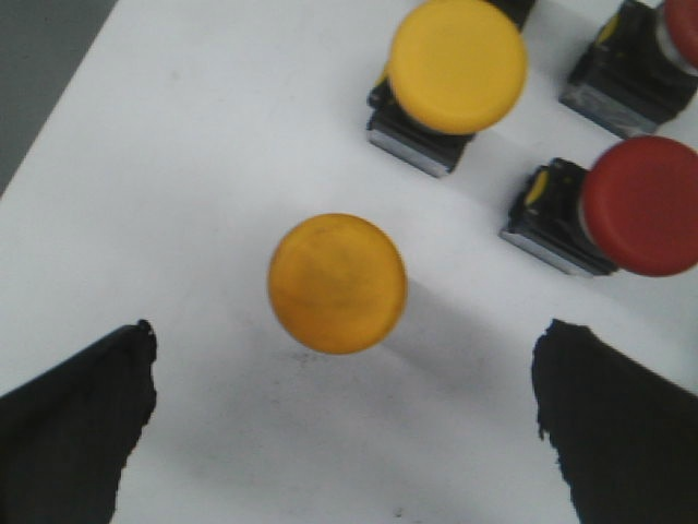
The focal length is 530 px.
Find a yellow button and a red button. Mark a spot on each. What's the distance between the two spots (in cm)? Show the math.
Yellow button: at (456, 64), depth ≈ 14.6 cm
Red button: at (640, 188), depth ≈ 14.5 cm
Offset across the image ≈ 6.0 cm
Depth offset = 14.6 - 14.5 = 0.1 cm
Distance = √(offset across the image² + depth offset²) = √(6.0² + 0.1²) = 6.0 cm
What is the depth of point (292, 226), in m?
0.22
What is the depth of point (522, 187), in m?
0.22
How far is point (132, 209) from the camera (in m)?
0.22
